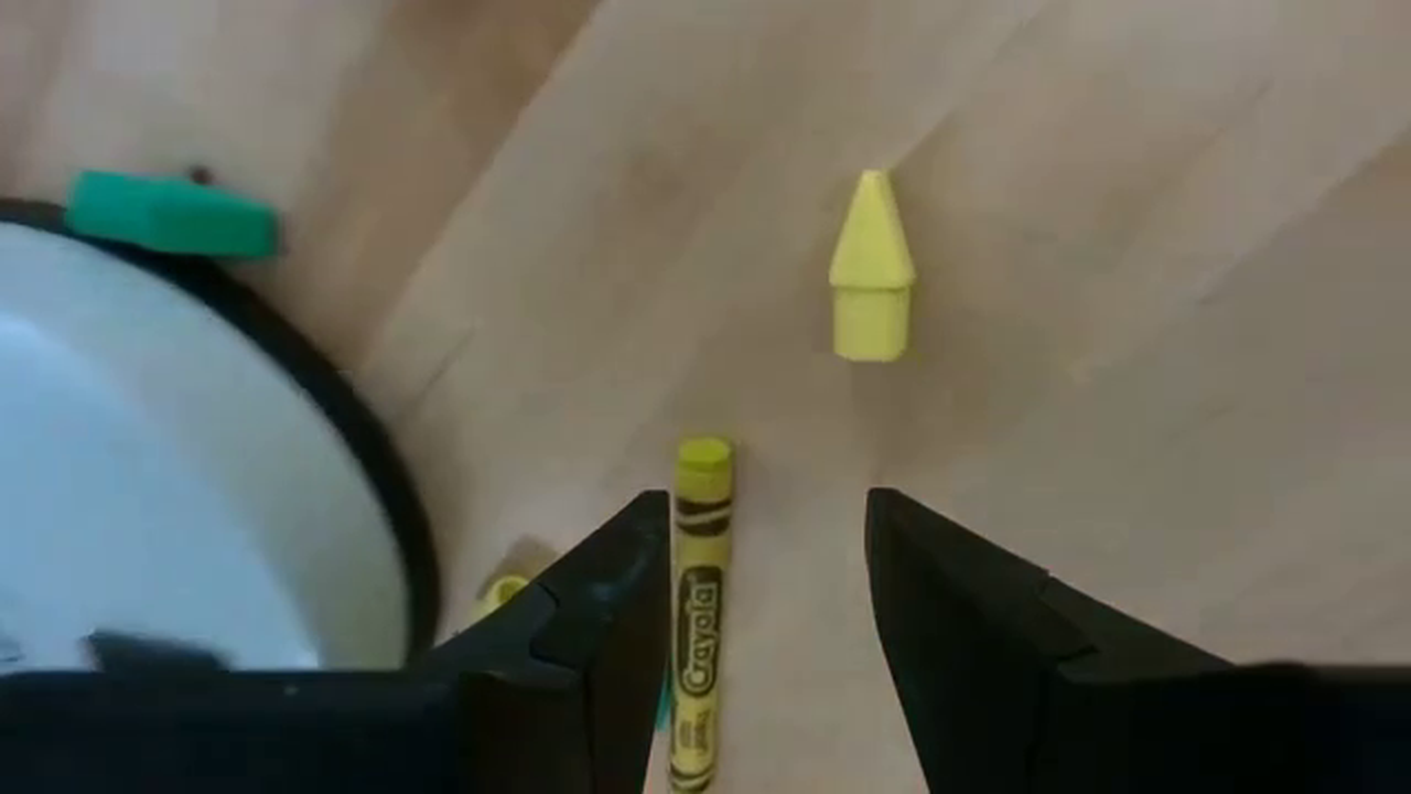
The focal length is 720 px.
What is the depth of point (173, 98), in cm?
9.7
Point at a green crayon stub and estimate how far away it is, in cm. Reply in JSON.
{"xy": [168, 219], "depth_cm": 9.4}
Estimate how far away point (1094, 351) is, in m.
0.10
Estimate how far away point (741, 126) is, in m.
0.09
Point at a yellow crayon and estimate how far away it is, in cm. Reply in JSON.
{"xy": [699, 625], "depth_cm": 11.9}
